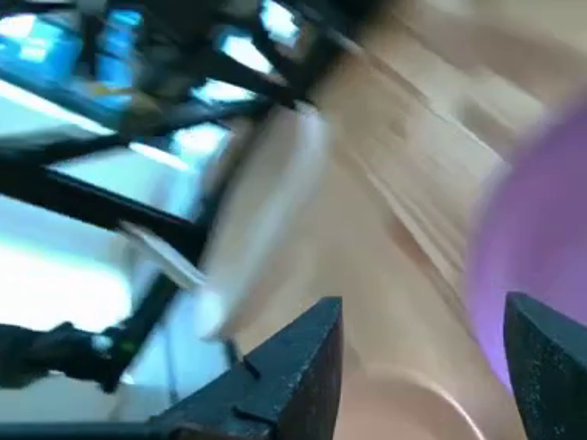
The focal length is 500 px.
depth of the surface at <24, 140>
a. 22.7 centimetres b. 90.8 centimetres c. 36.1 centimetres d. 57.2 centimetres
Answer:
d.
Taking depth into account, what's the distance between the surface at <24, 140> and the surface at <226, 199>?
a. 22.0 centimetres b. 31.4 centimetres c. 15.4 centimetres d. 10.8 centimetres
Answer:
a.
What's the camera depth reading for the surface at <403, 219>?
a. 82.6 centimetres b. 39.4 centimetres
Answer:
b.
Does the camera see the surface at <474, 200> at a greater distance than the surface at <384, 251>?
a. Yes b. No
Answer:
b.
